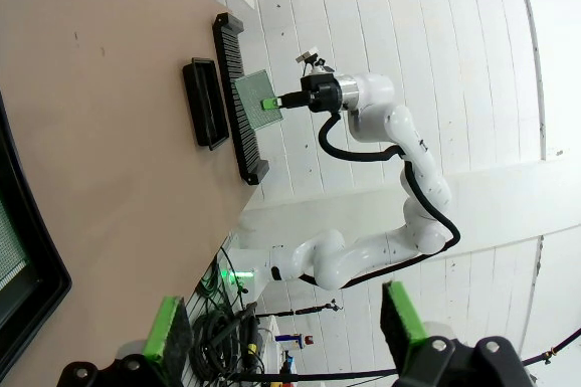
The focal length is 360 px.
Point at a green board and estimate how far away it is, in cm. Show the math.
Position in the image: (252, 87)
Opposite edges: (249, 75), (267, 124)
Apparent size = sqrt((267 - 249)^2 + (124 - 75)^2) = 52 px
True size ≈ 11.1 cm
Depth = focal length * true size / apparent size = 360 * 11.1 / 52 = 76.8 cm
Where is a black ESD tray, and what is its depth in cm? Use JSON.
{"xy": [9, 322], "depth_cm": 21.5}
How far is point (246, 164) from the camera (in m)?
0.98
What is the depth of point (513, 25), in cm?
176.7
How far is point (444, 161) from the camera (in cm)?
203.4
